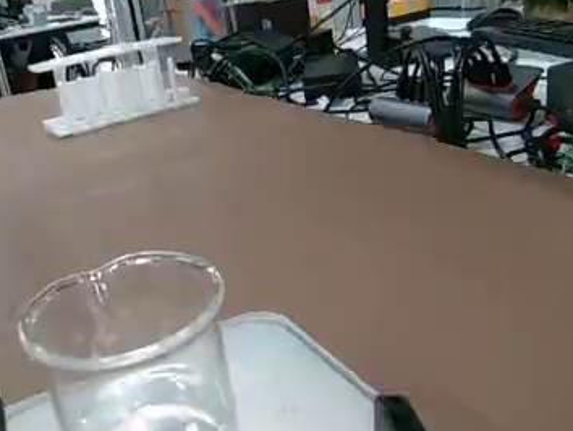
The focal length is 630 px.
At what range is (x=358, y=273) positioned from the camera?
40.4 cm

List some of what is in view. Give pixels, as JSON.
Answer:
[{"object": "small beaker", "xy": [138, 412]}]

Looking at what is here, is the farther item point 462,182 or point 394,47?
point 394,47

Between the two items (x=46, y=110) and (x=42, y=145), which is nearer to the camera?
(x=42, y=145)

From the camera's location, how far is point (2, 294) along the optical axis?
43.1 centimetres

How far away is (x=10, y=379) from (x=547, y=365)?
27.4 centimetres

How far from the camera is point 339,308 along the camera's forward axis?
0.368m

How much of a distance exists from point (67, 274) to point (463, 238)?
279 millimetres

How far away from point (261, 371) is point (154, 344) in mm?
95

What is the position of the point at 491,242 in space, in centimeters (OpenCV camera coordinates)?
(13.3, 1.7, 42.3)

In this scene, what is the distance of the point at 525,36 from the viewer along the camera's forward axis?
106.8cm

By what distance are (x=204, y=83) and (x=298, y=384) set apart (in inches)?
35.28

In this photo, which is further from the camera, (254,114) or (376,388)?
(254,114)

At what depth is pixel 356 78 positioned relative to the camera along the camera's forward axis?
889mm

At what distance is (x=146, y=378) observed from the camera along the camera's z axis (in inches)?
6.97

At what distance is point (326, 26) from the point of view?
1.274 m

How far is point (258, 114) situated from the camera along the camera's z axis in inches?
32.40

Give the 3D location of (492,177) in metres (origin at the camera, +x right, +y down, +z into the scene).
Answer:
(0.167, -0.032, 0.527)
